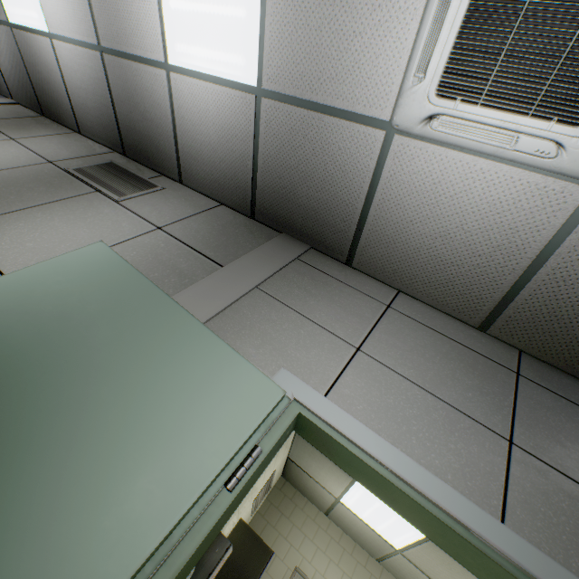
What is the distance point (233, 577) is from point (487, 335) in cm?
386

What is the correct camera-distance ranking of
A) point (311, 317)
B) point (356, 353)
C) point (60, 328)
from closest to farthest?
point (60, 328) < point (356, 353) < point (311, 317)

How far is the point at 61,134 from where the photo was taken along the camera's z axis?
377 centimetres

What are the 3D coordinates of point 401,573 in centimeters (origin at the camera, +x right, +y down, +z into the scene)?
(172, 436, 445)

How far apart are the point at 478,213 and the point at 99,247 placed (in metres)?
2.19

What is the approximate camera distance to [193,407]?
1180 mm

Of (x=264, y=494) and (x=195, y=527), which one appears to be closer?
(x=195, y=527)

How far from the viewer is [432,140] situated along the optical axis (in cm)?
158

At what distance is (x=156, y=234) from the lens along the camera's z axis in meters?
2.31

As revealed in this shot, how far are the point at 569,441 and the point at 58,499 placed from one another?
2.16 meters

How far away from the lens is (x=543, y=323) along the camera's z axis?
66.1 inches

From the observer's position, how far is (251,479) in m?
1.16

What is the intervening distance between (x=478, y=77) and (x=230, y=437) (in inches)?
74.4

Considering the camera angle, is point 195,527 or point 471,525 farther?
point 471,525

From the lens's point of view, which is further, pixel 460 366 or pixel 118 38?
pixel 118 38

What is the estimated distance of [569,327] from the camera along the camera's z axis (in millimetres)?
1612

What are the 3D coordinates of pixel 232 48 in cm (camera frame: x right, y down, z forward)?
(-40, -166, 200)

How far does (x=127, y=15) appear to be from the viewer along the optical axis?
2.41 meters

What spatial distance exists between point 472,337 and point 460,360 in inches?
10.2

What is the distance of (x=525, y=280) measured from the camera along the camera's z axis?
1.64 m

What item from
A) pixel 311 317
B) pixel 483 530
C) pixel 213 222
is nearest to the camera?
pixel 483 530

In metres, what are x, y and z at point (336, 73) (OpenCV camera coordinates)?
(0.28, -1.26, 1.69)

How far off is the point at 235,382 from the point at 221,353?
165mm
